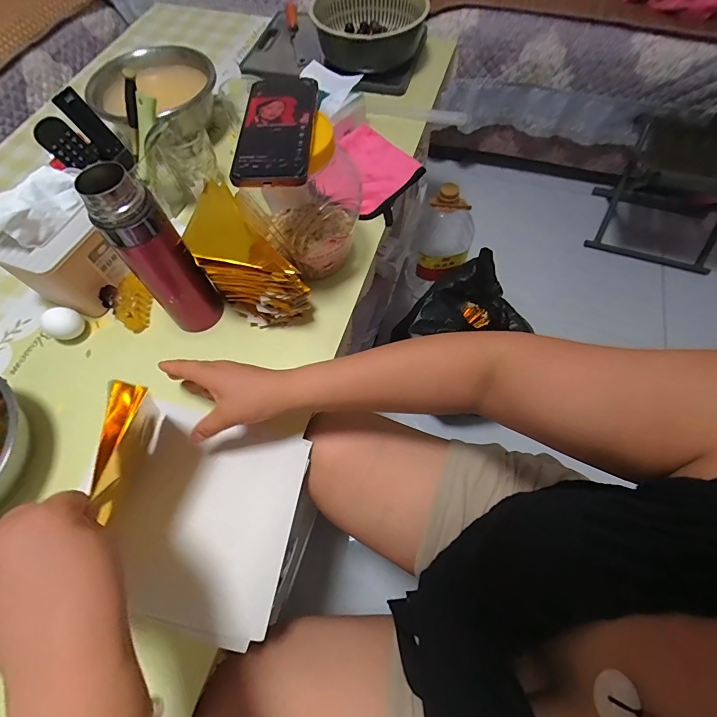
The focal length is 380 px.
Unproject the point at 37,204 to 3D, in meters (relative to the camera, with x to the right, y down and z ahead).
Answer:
(-0.405, -0.194, 0.476)

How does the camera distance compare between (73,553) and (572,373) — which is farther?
(572,373)

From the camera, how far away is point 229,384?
1.251 ft

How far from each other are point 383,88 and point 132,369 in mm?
669

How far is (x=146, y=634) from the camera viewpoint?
1.167 feet

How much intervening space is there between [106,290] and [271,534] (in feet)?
1.291

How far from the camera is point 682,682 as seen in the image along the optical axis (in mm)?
173

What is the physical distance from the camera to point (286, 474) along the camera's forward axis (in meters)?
0.425

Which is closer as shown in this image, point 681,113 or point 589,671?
point 589,671

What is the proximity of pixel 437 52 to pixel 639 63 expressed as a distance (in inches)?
22.47

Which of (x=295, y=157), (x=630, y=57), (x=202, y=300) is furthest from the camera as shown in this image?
(x=630, y=57)

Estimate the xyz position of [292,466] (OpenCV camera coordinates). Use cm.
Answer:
(-7.5, 12.3, 42.9)

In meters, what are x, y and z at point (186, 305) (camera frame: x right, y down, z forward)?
(-0.216, -0.066, 0.474)

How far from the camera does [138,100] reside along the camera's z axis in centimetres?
51.6

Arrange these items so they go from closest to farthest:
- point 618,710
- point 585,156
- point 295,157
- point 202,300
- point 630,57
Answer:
1. point 618,710
2. point 295,157
3. point 202,300
4. point 630,57
5. point 585,156

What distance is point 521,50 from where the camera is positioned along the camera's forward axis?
976mm

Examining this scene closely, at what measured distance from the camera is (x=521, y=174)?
4.427 ft

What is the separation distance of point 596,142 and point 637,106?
0.128 m

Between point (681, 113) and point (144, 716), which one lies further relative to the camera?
point (681, 113)

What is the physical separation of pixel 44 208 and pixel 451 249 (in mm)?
879

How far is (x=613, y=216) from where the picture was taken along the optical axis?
1275 mm

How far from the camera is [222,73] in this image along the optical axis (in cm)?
79.4

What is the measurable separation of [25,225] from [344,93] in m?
0.499
